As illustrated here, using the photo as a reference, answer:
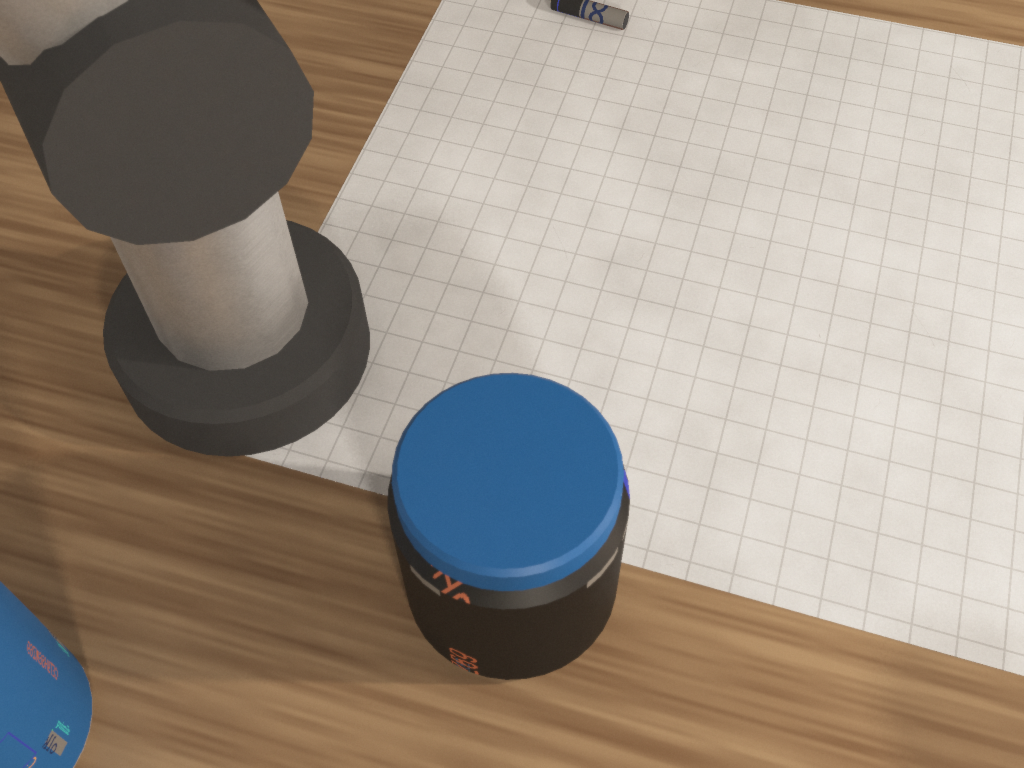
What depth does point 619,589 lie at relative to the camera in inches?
17.76

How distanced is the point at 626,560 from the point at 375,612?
10.3cm

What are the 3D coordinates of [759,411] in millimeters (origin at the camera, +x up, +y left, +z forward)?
(-12, -109, 495)

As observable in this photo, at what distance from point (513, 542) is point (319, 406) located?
15.2cm

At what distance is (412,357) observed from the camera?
514 millimetres

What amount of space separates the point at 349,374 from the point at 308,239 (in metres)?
0.068

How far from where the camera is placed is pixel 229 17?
1.070 ft

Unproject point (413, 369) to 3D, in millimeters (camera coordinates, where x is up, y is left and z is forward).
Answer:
(7, 45, 510)

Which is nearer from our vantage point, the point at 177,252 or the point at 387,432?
the point at 177,252

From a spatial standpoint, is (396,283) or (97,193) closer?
(97,193)

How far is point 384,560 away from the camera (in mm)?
460

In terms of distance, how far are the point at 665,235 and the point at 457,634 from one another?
241 mm

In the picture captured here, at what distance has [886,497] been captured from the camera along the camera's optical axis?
47.2 centimetres

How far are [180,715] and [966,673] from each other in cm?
29.9

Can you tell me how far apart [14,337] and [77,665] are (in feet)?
0.576

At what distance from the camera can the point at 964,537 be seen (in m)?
0.461

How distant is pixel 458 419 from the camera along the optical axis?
382 millimetres

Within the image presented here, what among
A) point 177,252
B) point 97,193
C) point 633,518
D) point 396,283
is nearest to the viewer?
point 97,193

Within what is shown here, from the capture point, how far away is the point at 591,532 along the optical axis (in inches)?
14.13

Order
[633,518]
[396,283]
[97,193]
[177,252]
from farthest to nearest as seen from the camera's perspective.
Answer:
[396,283] > [633,518] > [177,252] > [97,193]

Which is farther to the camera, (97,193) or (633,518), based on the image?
(633,518)

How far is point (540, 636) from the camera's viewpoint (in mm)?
391

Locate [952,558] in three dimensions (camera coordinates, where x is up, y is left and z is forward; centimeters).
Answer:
(-7.1, -17.8, 45.6)
